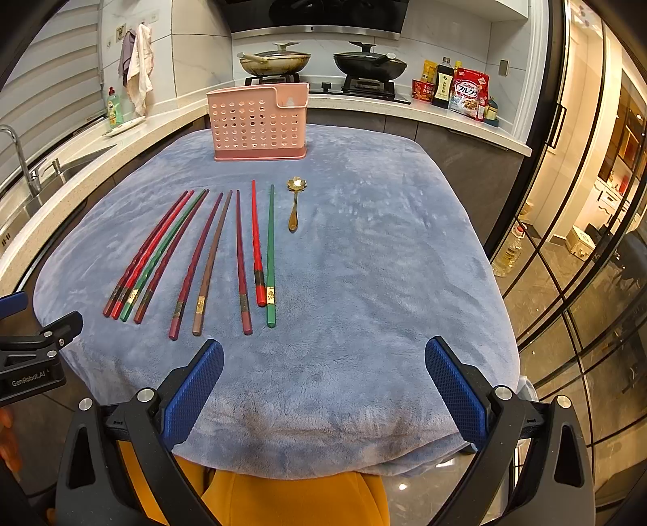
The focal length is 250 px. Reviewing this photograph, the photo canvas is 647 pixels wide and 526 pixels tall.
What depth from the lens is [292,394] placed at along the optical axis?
172mm

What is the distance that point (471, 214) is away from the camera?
0.992 metres

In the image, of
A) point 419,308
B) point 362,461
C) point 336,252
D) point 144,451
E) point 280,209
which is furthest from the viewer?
point 280,209

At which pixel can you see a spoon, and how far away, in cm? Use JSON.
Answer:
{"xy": [293, 204], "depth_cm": 33.4}

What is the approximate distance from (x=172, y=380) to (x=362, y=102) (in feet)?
2.964

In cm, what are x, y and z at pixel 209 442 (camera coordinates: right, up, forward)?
(-9.2, -13.6, 15.1)

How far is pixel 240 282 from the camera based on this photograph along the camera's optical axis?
0.778 feet

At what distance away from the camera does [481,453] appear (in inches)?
1.69

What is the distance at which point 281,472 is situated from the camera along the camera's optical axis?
0.161m

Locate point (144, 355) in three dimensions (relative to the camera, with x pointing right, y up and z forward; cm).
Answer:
(-16.5, -7.6, 17.6)

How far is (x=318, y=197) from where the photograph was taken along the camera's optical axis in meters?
0.349

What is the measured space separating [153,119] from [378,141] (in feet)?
2.729

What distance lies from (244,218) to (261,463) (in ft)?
0.913

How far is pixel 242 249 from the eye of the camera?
27.0cm

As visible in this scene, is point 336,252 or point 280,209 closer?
point 336,252

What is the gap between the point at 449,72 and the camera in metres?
0.758

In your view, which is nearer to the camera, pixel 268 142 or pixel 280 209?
pixel 280 209

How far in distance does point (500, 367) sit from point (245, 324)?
24.8 centimetres
